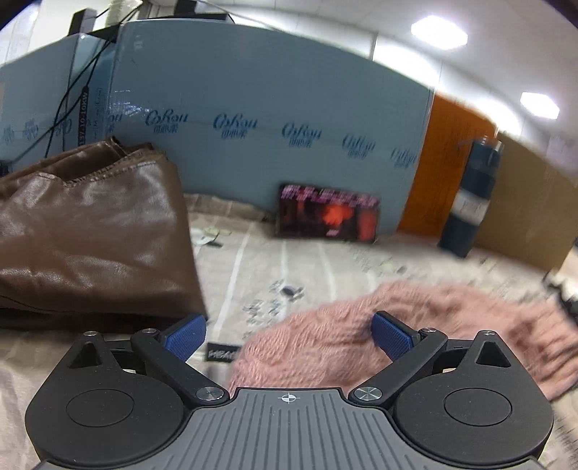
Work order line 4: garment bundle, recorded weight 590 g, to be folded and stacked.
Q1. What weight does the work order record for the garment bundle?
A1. The work order records a weight of 590 g.

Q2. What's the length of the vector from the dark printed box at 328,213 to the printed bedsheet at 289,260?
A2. 11.0 cm

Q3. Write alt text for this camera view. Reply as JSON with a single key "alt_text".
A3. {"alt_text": "A dark two-part gripper in front of a fuzzy pinkish fabric item on a patterned sheet, with folded brown material to the left and a blue padded panel behind."}

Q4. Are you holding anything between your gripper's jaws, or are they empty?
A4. No object is clearly held between my jaws, though they are right up against a soft pinkish fabric item.

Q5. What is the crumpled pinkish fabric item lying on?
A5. It is lying on a pale sheet with a dark printed pattern.

